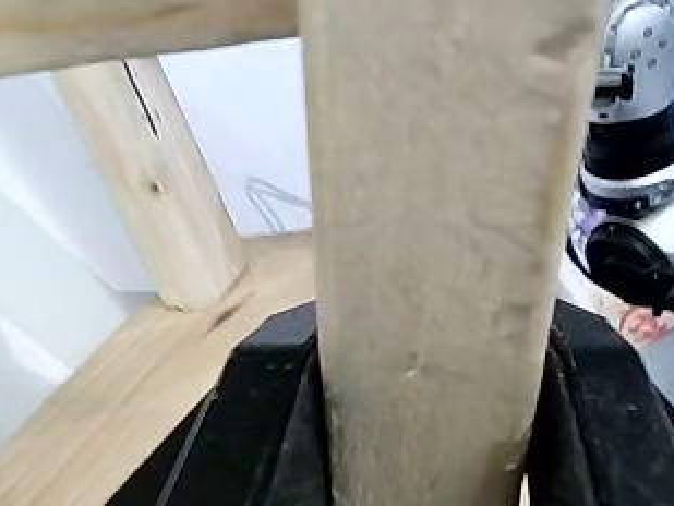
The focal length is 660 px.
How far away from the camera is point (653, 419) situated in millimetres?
60

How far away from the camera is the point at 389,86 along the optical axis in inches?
2.16

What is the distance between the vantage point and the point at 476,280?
0.059 m

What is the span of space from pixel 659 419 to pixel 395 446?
27 mm

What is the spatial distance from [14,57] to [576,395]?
0.213ft

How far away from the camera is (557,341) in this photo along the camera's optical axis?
71mm

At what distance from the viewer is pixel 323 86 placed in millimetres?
56

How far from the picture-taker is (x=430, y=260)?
0.196 ft

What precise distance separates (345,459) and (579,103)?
0.147 ft

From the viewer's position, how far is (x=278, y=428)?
0.214 ft

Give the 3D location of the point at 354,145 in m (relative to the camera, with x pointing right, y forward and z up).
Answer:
(0.002, 0.058, 0.009)

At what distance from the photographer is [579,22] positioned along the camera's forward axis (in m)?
0.050

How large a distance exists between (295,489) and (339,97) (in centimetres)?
3.7

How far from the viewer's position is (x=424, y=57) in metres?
0.053

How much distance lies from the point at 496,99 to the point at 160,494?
0.148ft

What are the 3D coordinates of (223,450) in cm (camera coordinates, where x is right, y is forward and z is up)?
(-1.0, 6.4, -1.8)

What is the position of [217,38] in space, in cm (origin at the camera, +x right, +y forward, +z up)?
(-1.1, 6.5, 2.0)
